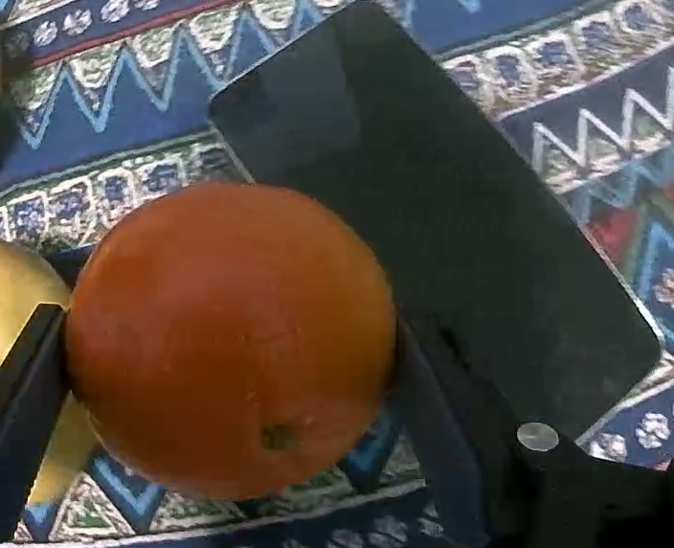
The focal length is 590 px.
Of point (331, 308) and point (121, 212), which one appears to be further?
point (121, 212)

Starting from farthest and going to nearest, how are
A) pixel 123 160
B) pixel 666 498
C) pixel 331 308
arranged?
pixel 123 160 → pixel 331 308 → pixel 666 498

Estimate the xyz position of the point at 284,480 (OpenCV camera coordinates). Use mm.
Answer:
(-8, 39, 106)

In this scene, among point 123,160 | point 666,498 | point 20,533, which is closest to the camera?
point 666,498

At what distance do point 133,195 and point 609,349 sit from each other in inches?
6.46

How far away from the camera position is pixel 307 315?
0.096 meters

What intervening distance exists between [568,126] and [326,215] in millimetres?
114

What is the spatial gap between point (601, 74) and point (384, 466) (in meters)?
0.144

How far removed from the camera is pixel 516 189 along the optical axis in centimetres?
17.7

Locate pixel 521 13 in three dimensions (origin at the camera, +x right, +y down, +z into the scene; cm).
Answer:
(6.9, -8.8, 18.9)

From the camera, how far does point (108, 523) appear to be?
16.5cm

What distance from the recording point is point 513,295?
0.565 feet

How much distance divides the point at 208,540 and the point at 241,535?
0.010 metres

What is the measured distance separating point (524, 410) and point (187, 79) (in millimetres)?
160

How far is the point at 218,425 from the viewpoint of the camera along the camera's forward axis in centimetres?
9.5

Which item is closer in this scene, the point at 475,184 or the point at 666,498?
the point at 666,498

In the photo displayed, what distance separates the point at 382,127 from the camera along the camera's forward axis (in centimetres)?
18.4

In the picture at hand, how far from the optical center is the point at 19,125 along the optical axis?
0.199m

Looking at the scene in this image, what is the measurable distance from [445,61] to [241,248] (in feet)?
0.427

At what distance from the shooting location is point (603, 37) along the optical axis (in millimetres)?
181

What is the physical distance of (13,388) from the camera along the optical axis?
0.271 ft

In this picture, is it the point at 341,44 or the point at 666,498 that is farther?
the point at 341,44

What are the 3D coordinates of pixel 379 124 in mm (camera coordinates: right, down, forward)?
(14, -47, 184)
